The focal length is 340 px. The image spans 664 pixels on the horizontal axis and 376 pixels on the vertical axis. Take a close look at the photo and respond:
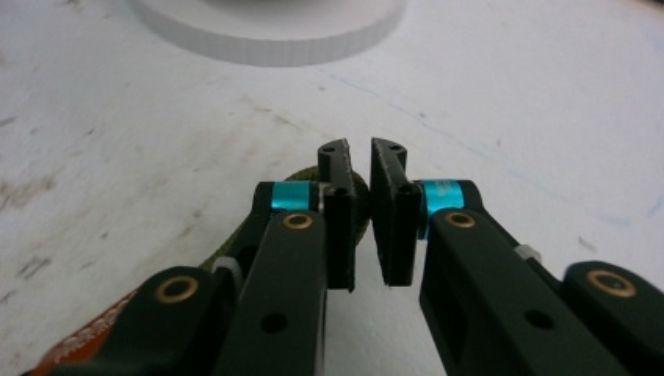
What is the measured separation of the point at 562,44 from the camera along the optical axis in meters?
0.211

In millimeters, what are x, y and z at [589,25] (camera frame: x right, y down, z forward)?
(173, -109, 227)

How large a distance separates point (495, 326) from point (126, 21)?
19.9 centimetres

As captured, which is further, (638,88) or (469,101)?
(638,88)

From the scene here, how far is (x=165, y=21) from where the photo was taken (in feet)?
0.539

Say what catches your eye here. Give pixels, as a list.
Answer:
- olive cord [356, 206]

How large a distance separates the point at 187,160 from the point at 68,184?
40mm

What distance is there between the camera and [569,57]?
205mm

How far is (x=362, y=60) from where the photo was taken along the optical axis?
17.6 cm

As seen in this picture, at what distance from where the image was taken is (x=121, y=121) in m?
0.136

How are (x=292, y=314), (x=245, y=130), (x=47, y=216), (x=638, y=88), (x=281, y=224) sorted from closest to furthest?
(x=292, y=314) < (x=281, y=224) < (x=47, y=216) < (x=245, y=130) < (x=638, y=88)

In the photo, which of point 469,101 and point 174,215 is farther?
point 469,101

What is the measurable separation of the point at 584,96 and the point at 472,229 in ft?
0.562

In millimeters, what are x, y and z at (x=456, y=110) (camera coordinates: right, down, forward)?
(61, -38, 167)

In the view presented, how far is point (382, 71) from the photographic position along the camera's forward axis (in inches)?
6.85

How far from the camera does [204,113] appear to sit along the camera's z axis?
0.472 feet

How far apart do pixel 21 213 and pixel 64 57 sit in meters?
0.077

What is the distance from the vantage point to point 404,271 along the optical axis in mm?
90
